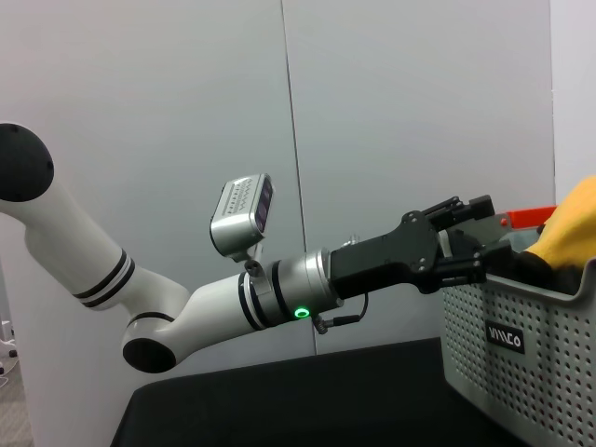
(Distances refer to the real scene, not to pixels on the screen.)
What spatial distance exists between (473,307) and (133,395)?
0.469m

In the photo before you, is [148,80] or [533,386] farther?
[148,80]

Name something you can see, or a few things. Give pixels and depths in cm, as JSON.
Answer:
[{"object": "yellow towel", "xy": [573, 228], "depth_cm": 49.1}, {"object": "black label", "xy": [505, 336], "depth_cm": 54.7}]

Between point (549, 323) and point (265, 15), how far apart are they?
1.831 feet

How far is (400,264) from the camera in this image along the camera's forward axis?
0.489 m

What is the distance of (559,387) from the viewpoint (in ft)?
1.577

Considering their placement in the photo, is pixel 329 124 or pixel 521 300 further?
pixel 329 124

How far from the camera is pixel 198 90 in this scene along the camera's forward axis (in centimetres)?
79.7

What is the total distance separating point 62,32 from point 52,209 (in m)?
0.375

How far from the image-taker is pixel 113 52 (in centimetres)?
76.8

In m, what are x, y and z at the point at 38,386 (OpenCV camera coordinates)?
(-0.374, 0.226, 0.801)

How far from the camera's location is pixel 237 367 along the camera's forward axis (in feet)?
2.810

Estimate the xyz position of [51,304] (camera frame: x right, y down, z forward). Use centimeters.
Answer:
(-35.0, 11.1, 78.9)

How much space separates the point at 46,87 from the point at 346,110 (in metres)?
0.416

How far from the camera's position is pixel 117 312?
808mm

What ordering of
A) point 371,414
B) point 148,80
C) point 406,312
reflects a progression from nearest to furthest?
point 371,414
point 148,80
point 406,312

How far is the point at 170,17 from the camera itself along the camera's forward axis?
77.4 cm

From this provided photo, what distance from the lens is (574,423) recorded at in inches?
18.52
